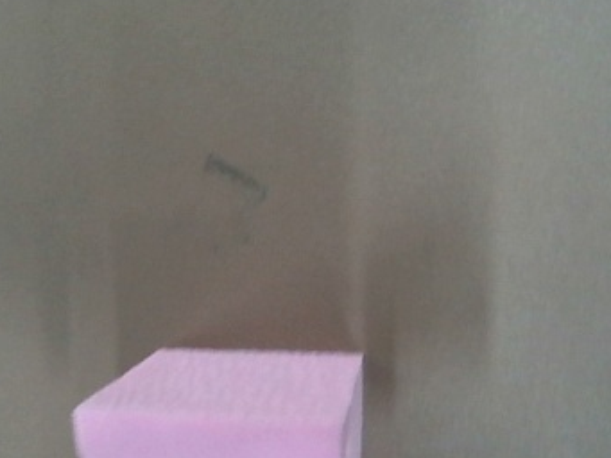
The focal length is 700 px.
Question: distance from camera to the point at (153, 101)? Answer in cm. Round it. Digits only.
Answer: 20

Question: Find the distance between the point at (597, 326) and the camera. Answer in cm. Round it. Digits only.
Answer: 19

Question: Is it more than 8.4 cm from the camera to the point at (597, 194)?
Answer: yep

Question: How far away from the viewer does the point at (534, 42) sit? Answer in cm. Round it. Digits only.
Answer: 19

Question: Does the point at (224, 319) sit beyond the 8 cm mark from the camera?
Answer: yep

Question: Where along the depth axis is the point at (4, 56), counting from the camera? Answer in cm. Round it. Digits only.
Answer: 20

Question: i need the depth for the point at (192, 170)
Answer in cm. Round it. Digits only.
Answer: 20

